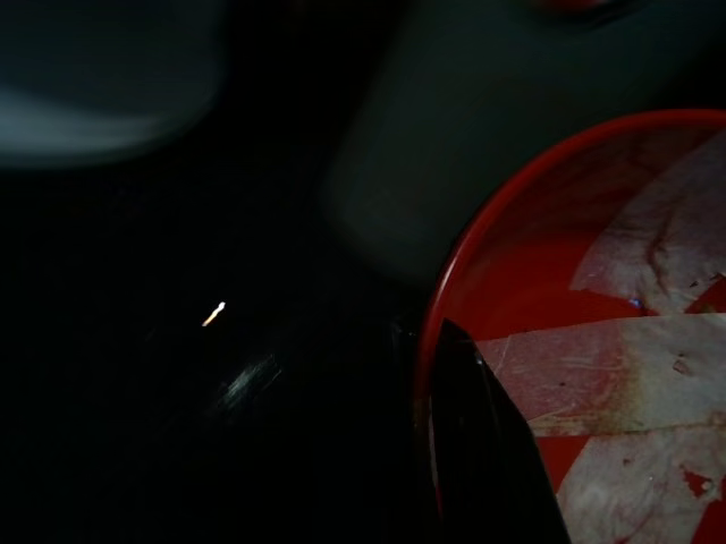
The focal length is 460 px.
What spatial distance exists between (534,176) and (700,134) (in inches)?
1.76

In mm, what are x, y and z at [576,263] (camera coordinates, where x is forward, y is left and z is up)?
(144, -65, 2)

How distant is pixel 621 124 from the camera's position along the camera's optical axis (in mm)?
101

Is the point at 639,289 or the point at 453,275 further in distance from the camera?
the point at 639,289

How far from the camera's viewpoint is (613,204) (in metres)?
0.131

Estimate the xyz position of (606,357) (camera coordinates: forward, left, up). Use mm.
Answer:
(143, -74, -27)

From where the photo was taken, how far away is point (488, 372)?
0.087 metres

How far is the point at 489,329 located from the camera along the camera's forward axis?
14.0cm

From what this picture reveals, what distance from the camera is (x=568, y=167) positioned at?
0.109m

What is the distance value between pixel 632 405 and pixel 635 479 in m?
0.023

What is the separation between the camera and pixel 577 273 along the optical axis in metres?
0.145

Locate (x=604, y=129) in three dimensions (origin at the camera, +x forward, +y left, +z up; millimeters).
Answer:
(101, -52, 31)

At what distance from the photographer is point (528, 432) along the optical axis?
0.259ft

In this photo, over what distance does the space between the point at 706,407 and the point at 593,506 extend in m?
0.047

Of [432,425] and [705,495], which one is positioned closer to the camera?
[432,425]

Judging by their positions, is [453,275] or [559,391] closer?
[453,275]

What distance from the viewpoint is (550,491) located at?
7.1cm

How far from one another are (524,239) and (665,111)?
46mm

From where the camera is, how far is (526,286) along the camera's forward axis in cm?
14.2

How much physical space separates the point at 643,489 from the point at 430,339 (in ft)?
0.332

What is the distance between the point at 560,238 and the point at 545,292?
0.018 metres
